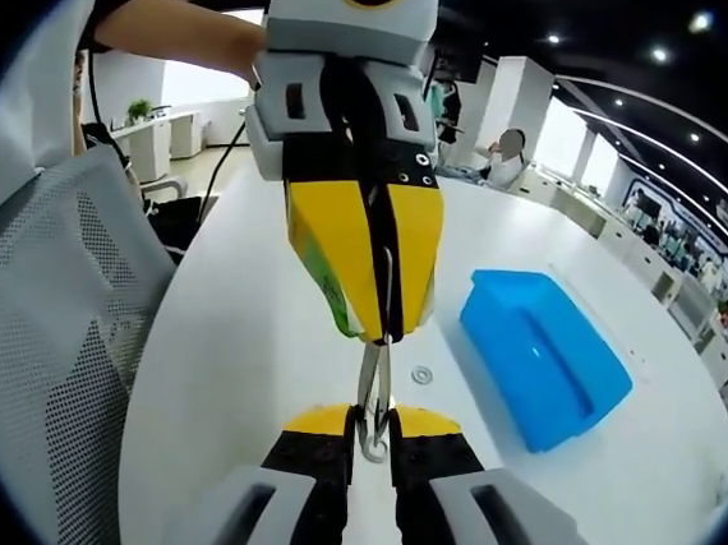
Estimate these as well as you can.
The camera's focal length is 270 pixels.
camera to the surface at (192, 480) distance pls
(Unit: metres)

0.094 metres

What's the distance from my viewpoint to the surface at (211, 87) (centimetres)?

282.2 centimetres

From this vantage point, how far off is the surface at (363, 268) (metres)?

0.074 metres

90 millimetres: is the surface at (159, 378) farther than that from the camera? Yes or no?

yes

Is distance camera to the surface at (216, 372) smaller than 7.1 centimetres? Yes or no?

no

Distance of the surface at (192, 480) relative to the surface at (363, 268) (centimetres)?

15.5 centimetres

